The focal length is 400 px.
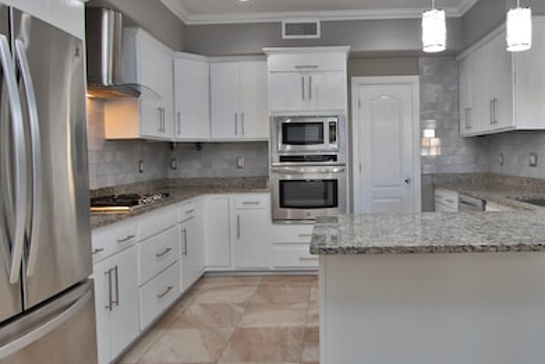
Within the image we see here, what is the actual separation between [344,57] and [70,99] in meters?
2.68

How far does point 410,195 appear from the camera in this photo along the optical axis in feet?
13.9

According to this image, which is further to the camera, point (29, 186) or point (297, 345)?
point (297, 345)

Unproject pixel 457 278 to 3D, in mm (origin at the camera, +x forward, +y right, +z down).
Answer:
(1519, 739, 381)

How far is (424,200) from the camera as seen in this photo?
4176 millimetres

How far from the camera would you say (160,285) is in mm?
3043

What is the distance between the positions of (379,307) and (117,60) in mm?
2460

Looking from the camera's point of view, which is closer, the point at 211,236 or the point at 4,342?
the point at 4,342

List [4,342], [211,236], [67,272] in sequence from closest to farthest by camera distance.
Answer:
[4,342] → [67,272] → [211,236]

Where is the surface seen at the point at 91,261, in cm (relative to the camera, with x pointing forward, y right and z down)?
(187, -77, 34)

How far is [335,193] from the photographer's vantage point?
383cm

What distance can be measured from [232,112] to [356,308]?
9.45 ft

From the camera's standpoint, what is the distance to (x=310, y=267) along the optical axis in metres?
3.96

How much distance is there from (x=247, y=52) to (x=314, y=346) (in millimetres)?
2807

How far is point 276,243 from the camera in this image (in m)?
3.96

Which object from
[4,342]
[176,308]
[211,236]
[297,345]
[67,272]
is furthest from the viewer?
[211,236]

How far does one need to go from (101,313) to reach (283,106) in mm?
2346

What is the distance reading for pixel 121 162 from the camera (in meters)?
3.60

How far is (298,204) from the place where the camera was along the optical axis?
3.90 meters

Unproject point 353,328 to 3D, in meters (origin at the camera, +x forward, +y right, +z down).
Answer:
(1.60, 0.33, 0.59)

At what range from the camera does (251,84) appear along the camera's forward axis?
13.3ft

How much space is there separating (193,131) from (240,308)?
5.78ft

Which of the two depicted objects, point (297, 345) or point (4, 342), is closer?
point (4, 342)
